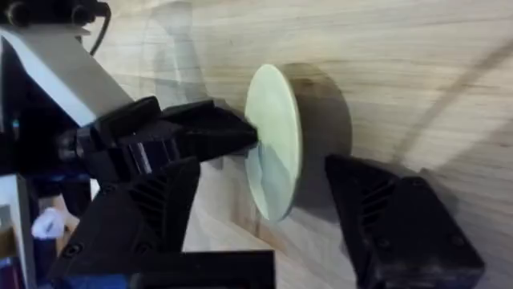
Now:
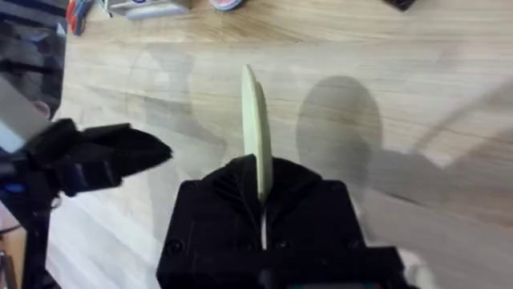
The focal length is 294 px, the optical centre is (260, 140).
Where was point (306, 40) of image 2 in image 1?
out of view
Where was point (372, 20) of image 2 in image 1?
out of view
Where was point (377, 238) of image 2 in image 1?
out of view
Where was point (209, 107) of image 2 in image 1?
[229, 86]
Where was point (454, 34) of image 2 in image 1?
out of view
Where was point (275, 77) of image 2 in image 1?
[322, 25]
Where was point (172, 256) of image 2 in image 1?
on the gripper
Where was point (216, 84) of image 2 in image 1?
[236, 51]
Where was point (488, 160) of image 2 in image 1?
out of view
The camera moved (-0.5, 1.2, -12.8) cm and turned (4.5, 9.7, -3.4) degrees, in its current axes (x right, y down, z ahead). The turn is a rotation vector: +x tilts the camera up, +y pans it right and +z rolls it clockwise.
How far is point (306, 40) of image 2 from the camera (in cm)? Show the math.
Match in image 1: out of view, so can't triangulate
Estimated depth ≈ 31.6 cm
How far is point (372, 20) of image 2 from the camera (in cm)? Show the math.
Match in image 1: out of view, so can't triangulate
Estimated depth ≈ 27.5 cm
